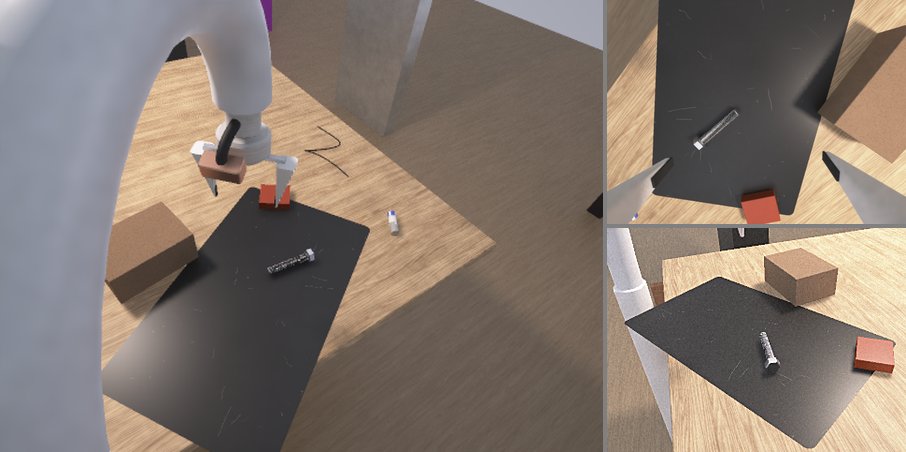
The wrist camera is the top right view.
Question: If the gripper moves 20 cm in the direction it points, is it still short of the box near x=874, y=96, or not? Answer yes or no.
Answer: No.

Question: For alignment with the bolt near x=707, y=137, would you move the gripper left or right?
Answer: Left.

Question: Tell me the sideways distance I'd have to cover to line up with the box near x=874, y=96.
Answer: 6.8 in right.

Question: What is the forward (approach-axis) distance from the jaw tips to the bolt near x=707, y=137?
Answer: 7.8 in.

